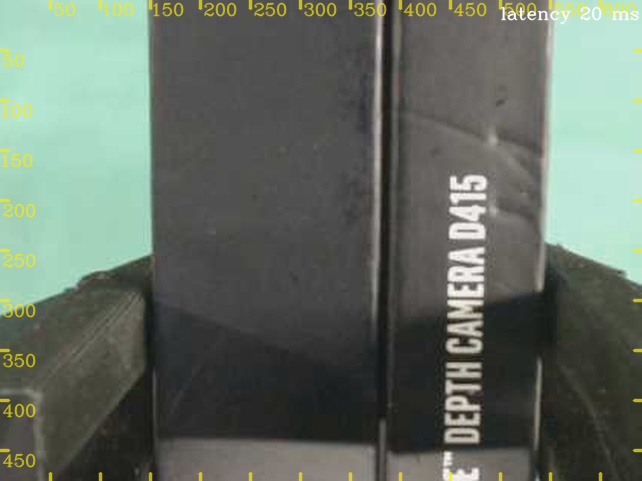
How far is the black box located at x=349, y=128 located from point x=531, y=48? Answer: 2.1 centimeters or so.
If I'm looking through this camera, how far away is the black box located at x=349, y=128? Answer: About 10.7 centimeters from the camera.
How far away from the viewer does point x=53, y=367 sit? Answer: I'd say 10.1 centimeters.
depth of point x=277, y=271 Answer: Around 11.4 centimeters.
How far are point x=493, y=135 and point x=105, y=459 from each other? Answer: About 6.2 centimeters apart.
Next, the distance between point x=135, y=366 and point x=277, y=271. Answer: Roughly 2.6 centimeters.
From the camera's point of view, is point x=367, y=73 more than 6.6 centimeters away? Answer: Yes.
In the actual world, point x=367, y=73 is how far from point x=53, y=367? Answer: Somewhere around 4.4 centimeters.
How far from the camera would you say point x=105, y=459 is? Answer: Its depth is about 12.5 centimeters.
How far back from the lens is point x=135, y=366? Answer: 12.7 centimeters from the camera.
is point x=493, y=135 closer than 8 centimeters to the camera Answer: No.
